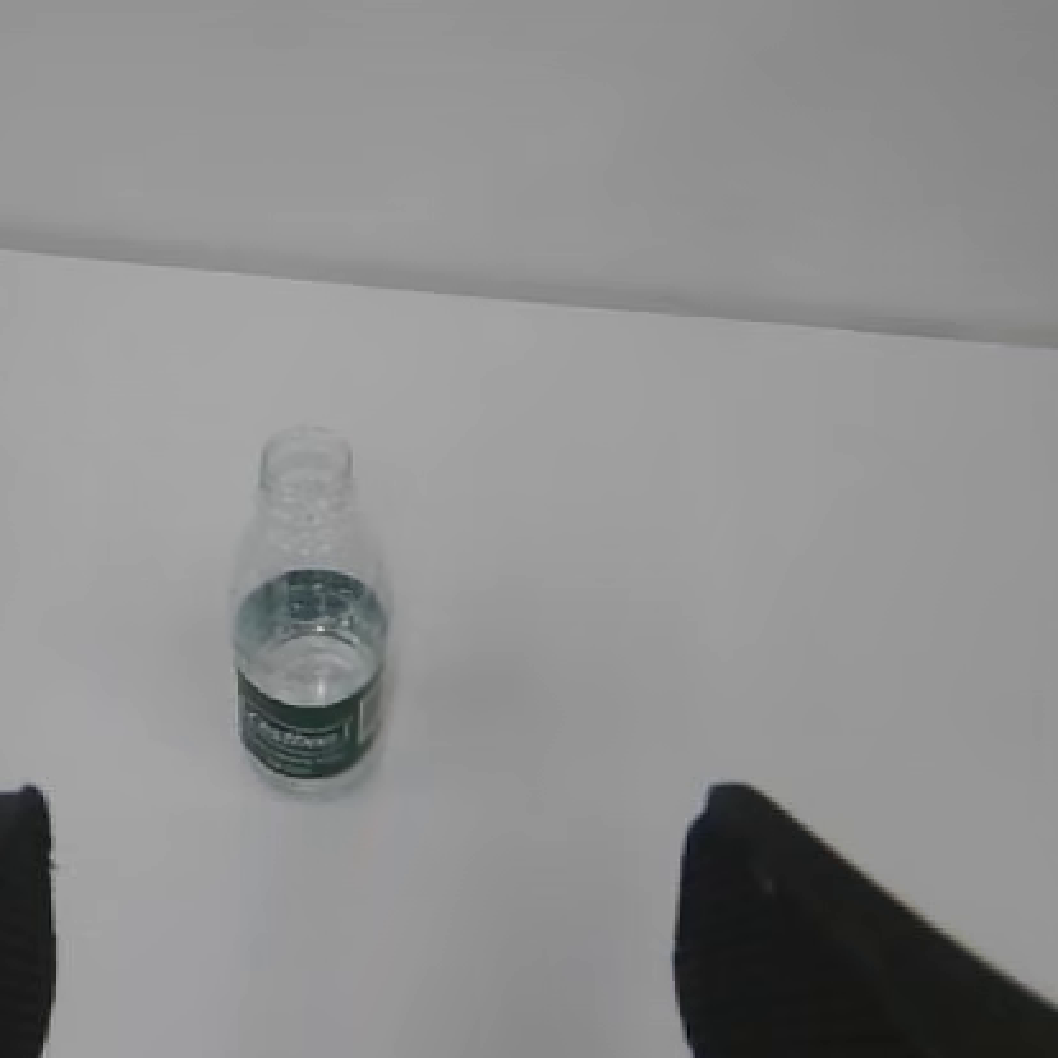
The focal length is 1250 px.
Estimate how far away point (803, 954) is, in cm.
9.3
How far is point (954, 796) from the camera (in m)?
0.513
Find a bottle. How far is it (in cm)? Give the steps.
Position in the image: (307, 581)
Opposite edges: (233, 610), (387, 610)
Size in pixels = 387 - 233 = 154 px
Real size ≈ 5.4 cm
Distance from the camera = focal length × real size / size in pixels = 1250 × 5.4 / 154 = 43.8 cm
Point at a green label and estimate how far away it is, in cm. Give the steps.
Position in the image: (302, 742)
Opposite edges: (240, 725), (375, 727)
Size in pixels = √((375 - 240)² + (727 - 725)²) = 135 px
Real size ≈ 5.1 cm
Distance from the camera = focal length × real size / size in pixels = 1250 × 5.1 / 135 = 47.2 cm
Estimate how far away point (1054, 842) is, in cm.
50.1
